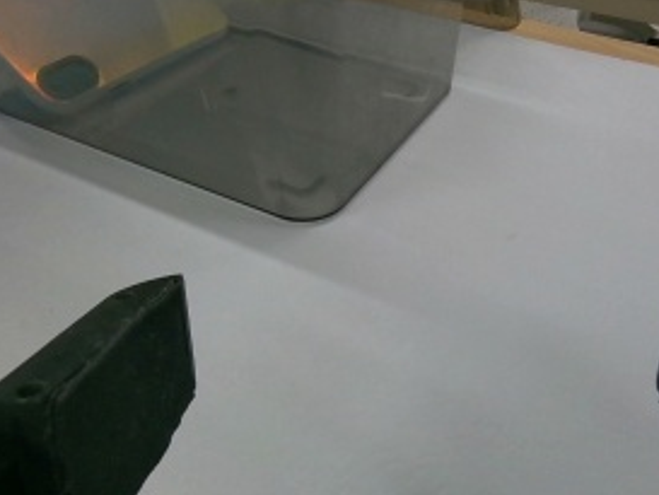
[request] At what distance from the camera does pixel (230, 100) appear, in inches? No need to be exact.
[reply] 8in.
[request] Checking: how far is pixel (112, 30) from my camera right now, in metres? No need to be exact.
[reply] 0.21m.
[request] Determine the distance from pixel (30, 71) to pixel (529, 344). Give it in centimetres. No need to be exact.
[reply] 26cm.
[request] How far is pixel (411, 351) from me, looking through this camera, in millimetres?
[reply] 178mm.
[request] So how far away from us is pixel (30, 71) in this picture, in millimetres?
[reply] 263mm.
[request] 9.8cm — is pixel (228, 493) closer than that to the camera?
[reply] Nope.
